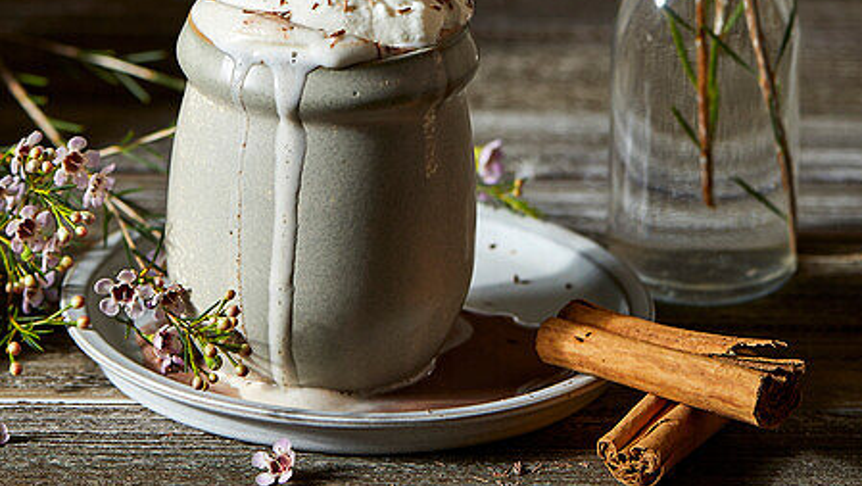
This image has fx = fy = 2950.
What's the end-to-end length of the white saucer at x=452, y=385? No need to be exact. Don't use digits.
One hundred fifty-two millimetres.

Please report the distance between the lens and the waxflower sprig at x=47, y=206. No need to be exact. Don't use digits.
Eight hundred seventy-three millimetres.

